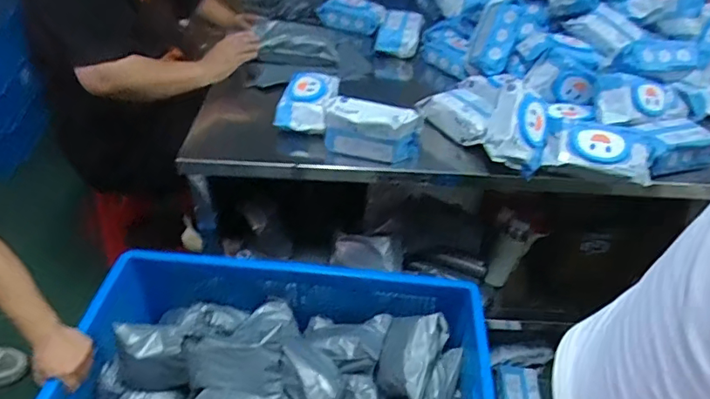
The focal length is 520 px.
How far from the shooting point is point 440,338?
1.088 m

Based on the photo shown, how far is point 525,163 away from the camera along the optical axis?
988 mm

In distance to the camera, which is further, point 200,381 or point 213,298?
point 213,298

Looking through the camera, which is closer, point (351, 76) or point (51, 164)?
point (351, 76)

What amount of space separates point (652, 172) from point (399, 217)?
1.908 ft

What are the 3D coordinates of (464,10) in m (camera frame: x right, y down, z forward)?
(0.274, -0.473, 1.310)

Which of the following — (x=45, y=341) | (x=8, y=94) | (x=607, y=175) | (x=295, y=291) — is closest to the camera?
(x=45, y=341)

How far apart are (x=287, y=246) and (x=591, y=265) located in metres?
0.933

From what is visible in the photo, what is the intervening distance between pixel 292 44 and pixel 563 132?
2.022 feet

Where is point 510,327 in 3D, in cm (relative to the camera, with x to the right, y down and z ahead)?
(40.4, 33.2, 135.8)

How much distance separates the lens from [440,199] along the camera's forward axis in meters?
1.351

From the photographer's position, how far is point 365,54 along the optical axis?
1457 mm

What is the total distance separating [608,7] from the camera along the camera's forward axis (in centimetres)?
118.2

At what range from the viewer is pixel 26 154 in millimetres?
1813

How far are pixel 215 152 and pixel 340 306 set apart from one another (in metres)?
0.695

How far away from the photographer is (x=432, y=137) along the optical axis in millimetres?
1085

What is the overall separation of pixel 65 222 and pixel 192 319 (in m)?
1.168

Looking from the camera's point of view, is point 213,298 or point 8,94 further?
point 8,94

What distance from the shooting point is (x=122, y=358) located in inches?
39.84

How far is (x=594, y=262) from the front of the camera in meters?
1.566

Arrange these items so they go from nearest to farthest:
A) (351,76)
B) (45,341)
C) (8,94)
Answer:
1. (45,341)
2. (351,76)
3. (8,94)

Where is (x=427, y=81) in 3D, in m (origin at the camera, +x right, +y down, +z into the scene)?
(0.197, -0.319, 1.413)

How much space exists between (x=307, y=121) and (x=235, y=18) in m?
0.430
